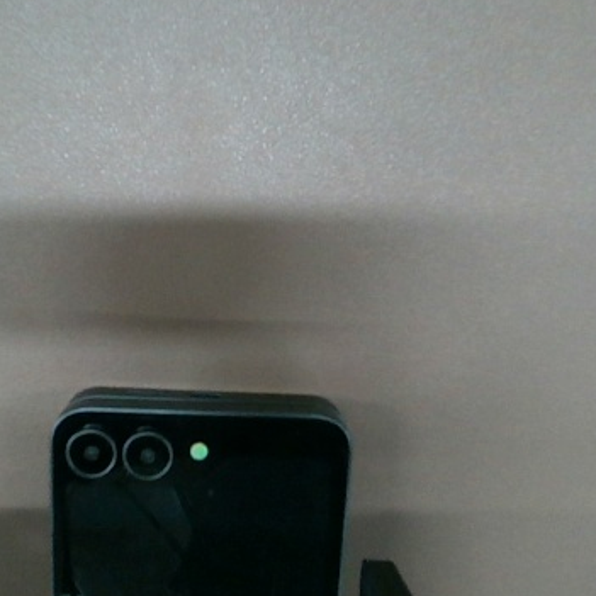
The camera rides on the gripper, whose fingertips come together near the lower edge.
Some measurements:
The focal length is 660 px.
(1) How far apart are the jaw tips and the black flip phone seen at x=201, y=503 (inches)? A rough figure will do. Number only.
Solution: 1
